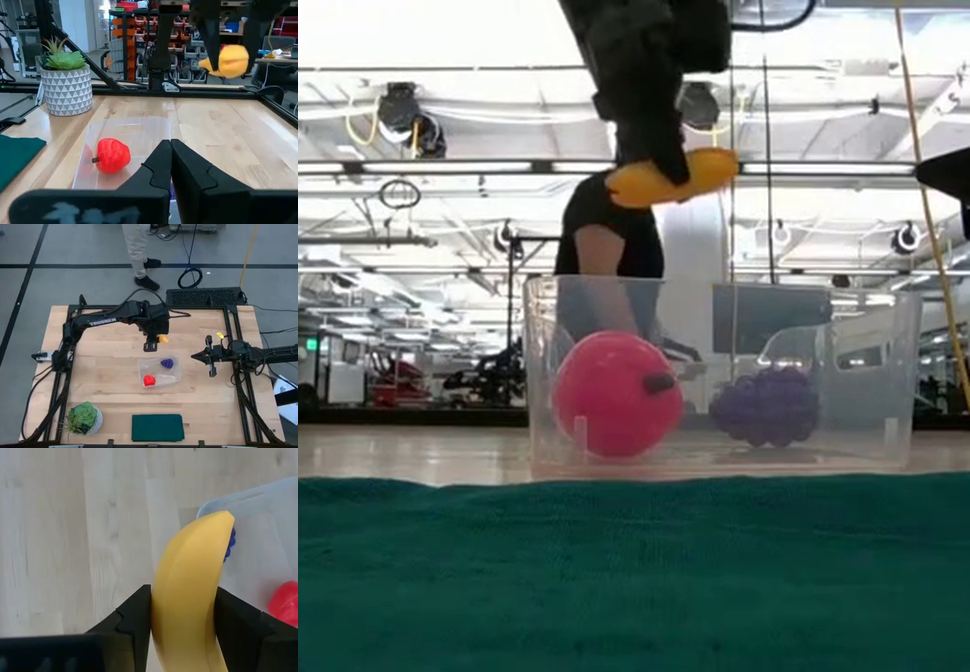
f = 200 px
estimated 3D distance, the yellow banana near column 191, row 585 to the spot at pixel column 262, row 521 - 265 millimeters
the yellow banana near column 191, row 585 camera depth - 84 millimeters
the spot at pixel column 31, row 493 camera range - 327 millimeters
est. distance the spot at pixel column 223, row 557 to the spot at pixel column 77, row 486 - 296 millimeters
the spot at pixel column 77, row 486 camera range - 321 millimeters
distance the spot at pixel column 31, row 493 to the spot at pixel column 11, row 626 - 203 millimeters
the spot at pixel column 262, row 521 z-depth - 289 millimeters
